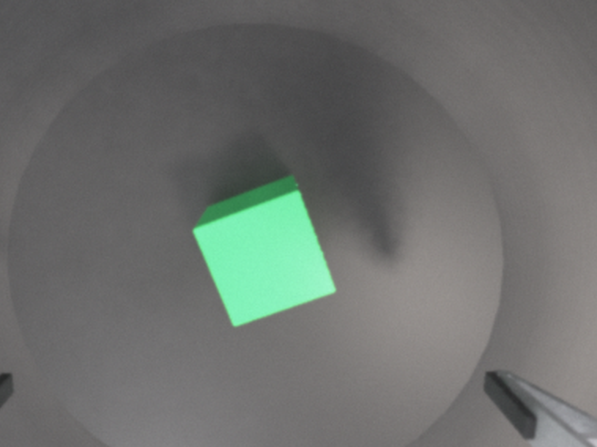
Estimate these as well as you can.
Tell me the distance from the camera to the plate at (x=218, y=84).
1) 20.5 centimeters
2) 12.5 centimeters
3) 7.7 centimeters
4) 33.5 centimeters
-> 2)
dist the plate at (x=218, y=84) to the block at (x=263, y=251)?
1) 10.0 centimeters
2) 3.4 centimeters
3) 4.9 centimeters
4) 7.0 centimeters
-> 3)
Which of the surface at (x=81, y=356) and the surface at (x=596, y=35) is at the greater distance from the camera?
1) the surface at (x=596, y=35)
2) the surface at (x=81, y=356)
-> 2)
